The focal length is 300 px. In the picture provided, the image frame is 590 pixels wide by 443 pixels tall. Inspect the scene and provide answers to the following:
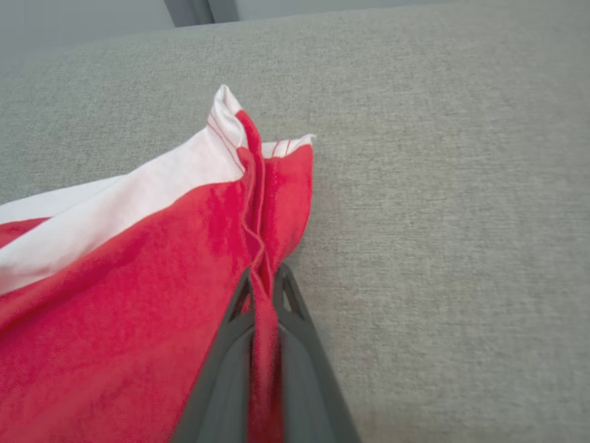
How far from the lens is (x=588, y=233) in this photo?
0.135m

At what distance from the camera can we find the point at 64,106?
17.1 centimetres

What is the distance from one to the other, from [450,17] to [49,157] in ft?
0.813

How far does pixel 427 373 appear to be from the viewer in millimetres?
111

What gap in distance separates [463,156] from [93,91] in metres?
0.208

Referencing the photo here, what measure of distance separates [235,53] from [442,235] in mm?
156

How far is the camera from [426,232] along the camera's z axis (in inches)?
5.29

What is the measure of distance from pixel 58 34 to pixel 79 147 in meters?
0.536

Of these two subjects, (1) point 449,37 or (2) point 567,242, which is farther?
(1) point 449,37

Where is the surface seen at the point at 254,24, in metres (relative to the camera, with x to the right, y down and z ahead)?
(-0.027, -0.128, 0.203)

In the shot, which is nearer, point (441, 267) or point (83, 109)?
point (441, 267)

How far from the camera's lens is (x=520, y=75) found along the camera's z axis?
0.175 meters

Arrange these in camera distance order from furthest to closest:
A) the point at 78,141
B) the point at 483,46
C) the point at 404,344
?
the point at 483,46 > the point at 78,141 > the point at 404,344

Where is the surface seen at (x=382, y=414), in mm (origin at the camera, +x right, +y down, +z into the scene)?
(31, 68, 105)

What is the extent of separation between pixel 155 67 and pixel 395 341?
20.0 cm

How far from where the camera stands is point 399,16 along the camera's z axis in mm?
201

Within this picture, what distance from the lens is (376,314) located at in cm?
11.9

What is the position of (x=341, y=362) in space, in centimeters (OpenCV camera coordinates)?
(1.7, 5.3, 11.1)

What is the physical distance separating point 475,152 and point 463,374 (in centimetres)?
9.9

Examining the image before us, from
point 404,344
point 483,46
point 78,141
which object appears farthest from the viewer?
point 483,46

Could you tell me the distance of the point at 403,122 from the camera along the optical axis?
160 millimetres

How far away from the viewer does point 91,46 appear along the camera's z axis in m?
0.202

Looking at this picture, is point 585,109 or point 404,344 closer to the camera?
point 404,344
